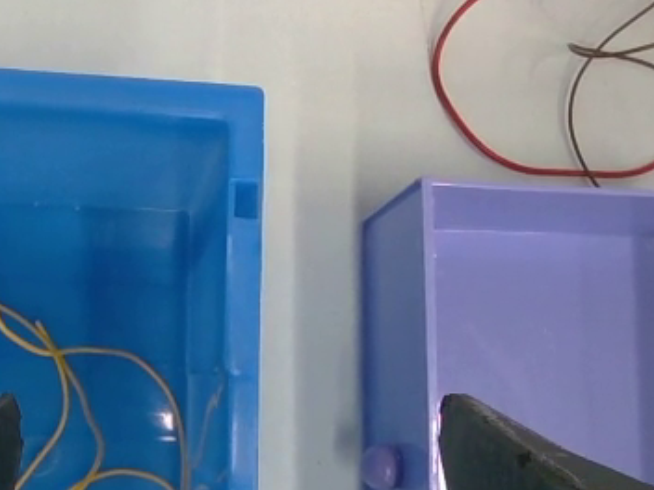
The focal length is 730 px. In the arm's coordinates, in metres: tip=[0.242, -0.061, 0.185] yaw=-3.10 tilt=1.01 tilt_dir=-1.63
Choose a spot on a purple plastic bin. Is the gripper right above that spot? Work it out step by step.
Purple plastic bin: pixel (627, 323)
Spot straight below the gripper: (173, 411)
Error right in the picture ≈ 0.225 m
Error up in the picture ≈ 0.041 m
Picture right, in the arm's axes = (cos(yaw), sin(yaw)) = (cos(-3.10), sin(-3.10)) = (-0.999, -0.042)
Picture up, in the arm's axes = (-sin(yaw), cos(yaw)) = (0.042, -0.999)
Move = error right × picture right + error up × picture up = 0.225 × (-0.999, -0.042) + 0.041 × (0.042, -0.999) = (-0.223, -0.050) m
Target = tip + move = (0.242, -0.061) + (-0.223, -0.050) = (0.019, -0.111) m
Length of the move = √((-0.223)² + (-0.050)²) = 0.229 m
Lined up (within 0.02 m)? 0.229 ≥ 0.02, so no
